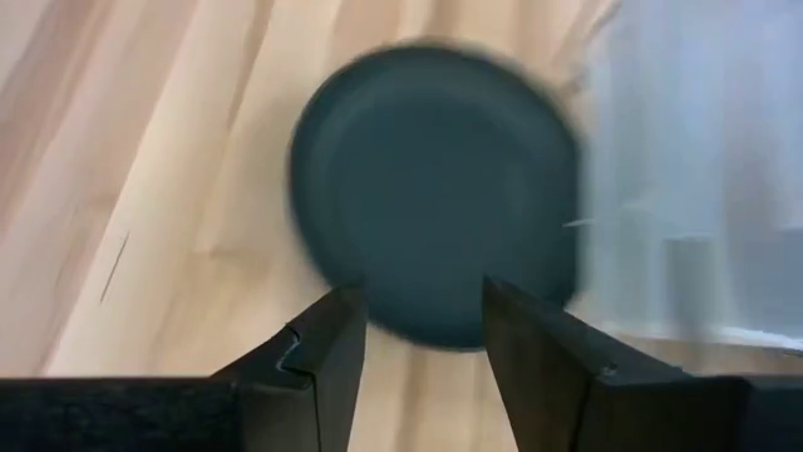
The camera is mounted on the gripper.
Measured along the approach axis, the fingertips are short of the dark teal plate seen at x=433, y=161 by 17.2 cm.
